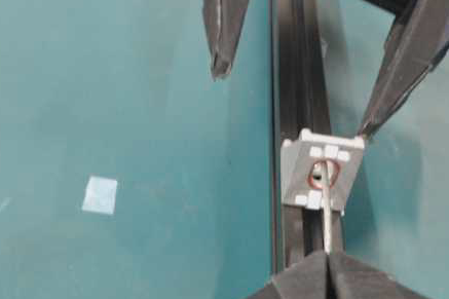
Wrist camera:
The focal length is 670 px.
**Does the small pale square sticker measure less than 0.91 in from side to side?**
Yes.

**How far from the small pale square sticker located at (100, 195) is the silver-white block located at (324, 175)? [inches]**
3.7

